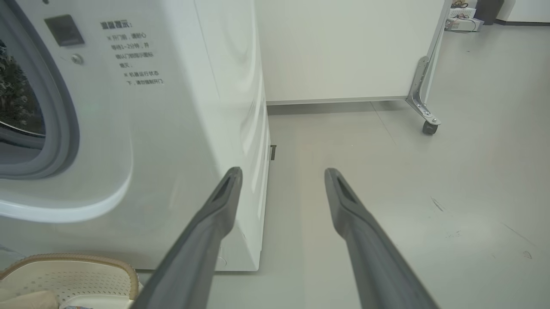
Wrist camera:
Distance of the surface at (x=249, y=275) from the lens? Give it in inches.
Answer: That's 17.9 in.
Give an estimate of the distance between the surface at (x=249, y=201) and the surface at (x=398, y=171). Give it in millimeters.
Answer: Just about 514 mm.
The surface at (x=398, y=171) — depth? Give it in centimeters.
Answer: Somewhere near 65.0 cm.
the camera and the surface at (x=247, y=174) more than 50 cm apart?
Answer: no
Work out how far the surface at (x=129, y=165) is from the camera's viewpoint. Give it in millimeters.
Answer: That's 236 mm.
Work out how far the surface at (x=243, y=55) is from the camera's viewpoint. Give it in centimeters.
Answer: I'd estimate 35.3 cm.
